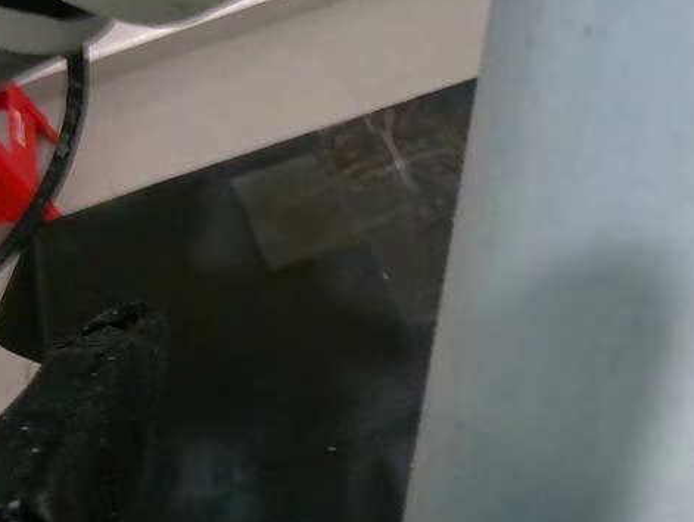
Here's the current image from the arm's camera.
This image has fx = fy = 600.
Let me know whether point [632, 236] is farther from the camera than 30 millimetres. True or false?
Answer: True.
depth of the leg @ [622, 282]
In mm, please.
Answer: 54 millimetres.
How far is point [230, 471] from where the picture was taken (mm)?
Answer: 215 millimetres.
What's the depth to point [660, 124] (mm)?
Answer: 52 millimetres.
